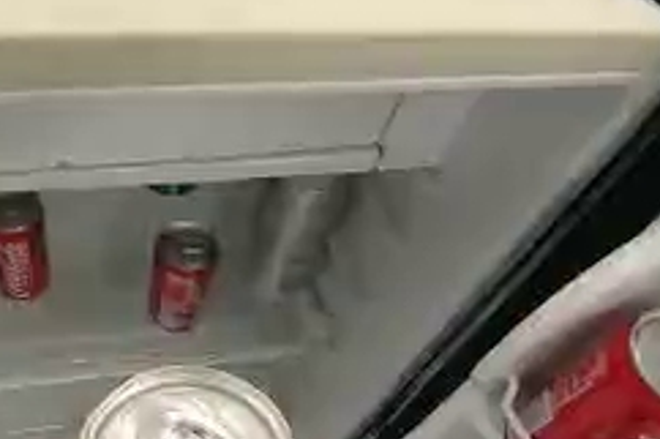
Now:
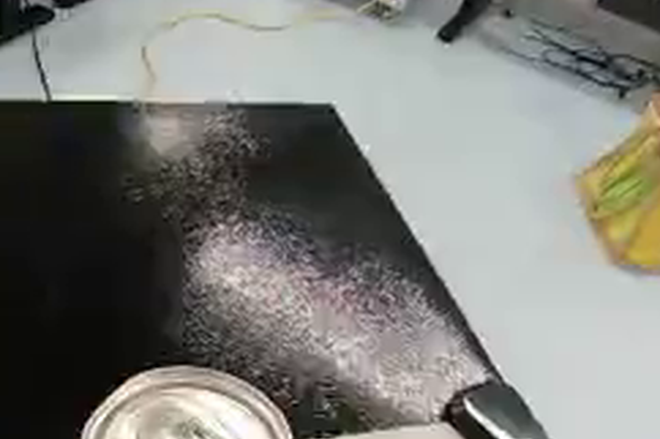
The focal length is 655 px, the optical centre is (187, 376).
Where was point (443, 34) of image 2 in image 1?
out of view
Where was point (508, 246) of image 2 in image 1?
hidden
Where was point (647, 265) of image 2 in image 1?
out of view
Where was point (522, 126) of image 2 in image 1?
out of view
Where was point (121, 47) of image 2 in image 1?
out of view
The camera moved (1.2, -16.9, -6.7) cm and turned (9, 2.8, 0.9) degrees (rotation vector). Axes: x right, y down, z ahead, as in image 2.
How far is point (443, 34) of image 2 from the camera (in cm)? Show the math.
Match in image 1: out of view, so can't triangulate
Depth by eye ≈ 270.1 cm
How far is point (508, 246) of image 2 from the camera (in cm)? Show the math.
Match in image 1: hidden, so can't triangulate
Depth by eye ≈ 190.5 cm
